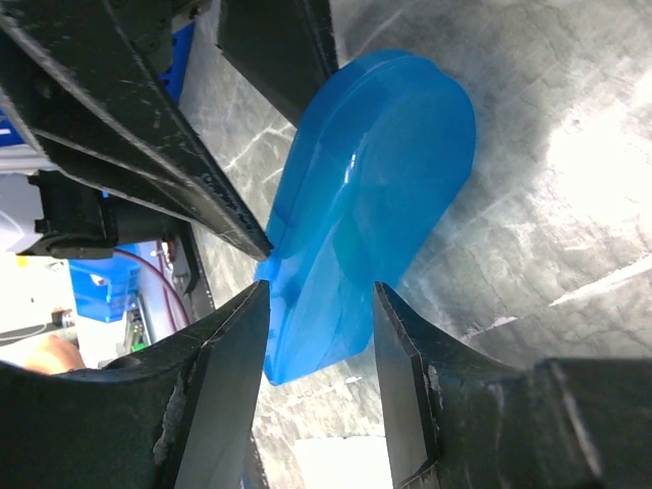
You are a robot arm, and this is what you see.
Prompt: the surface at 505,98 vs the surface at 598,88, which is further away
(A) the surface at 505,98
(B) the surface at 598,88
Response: (A) the surface at 505,98

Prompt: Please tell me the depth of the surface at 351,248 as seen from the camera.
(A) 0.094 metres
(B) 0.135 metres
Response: (B) 0.135 metres

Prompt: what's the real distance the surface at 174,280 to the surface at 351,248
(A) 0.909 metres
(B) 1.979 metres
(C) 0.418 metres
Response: (C) 0.418 metres

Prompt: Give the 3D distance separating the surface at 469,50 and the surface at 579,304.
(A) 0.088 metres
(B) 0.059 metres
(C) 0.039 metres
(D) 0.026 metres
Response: (A) 0.088 metres

